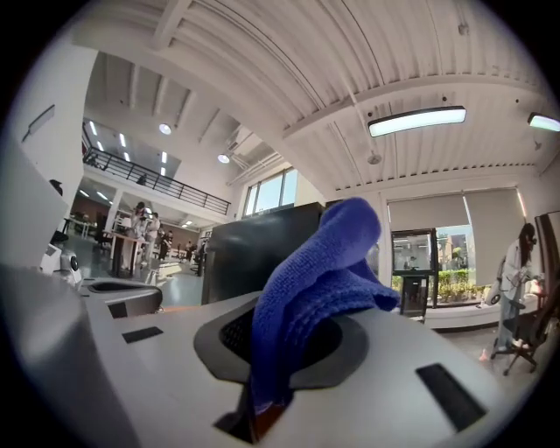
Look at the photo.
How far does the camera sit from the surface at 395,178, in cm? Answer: 220.9 cm
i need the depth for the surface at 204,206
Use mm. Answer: 5910 mm
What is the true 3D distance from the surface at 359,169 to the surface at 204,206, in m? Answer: 6.501 m
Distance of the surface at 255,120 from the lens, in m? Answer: 1.324 m
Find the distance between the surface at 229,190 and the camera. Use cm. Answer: 683.4 cm
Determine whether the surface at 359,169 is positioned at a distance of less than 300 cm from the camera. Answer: Yes
